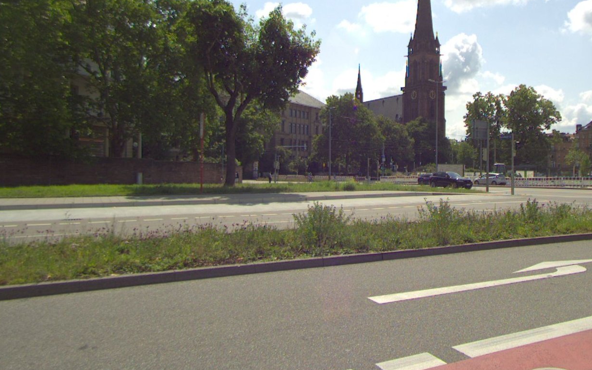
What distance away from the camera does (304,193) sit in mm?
21284

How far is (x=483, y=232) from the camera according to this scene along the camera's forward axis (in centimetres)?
845

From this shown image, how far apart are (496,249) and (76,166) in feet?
121

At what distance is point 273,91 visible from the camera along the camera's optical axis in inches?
1093

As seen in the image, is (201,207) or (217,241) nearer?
(217,241)

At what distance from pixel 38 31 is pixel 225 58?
35.2 ft

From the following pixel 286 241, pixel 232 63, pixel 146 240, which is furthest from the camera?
pixel 232 63

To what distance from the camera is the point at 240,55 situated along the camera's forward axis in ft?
87.5

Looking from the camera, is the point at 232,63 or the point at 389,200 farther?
the point at 232,63

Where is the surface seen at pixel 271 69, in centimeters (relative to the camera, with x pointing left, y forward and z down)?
(127, 2541, -594)

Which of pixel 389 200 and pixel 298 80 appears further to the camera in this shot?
pixel 298 80

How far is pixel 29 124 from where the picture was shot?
34242 millimetres

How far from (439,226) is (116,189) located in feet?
53.9

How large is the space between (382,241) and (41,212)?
39.0 feet

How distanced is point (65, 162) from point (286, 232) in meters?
34.9

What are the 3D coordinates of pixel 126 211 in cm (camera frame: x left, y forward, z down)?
(529, 1584, 77)

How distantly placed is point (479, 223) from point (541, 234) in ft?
3.84

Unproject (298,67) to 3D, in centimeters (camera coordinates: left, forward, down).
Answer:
(-19, 2599, -619)

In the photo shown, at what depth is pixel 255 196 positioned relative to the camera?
66.9 ft

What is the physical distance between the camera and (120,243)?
7.12 metres

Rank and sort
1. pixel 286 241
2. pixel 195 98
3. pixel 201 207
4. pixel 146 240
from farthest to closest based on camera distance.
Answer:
pixel 195 98
pixel 201 207
pixel 286 241
pixel 146 240

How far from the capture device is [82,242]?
7093mm

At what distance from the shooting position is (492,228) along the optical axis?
8.79 metres
